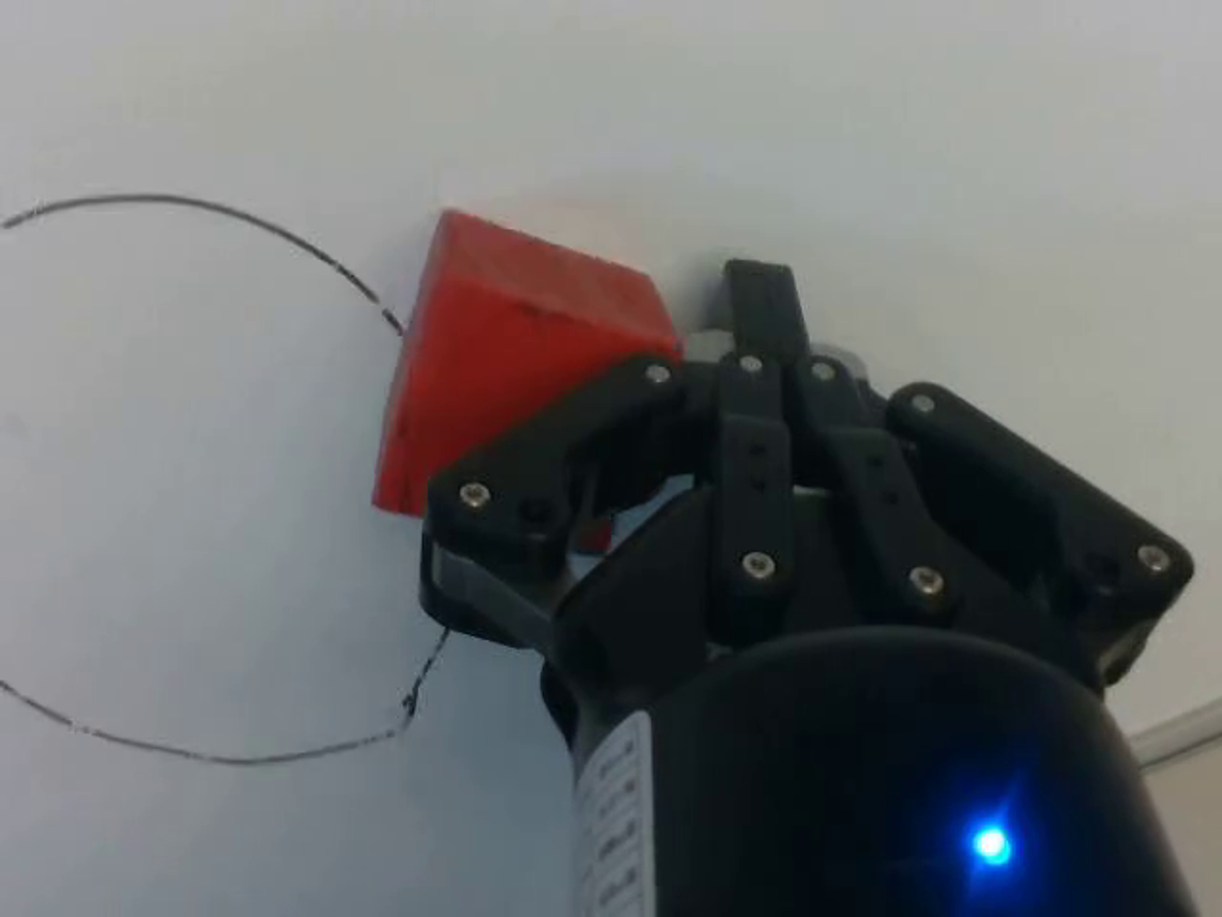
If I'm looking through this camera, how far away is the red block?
8.6 inches.
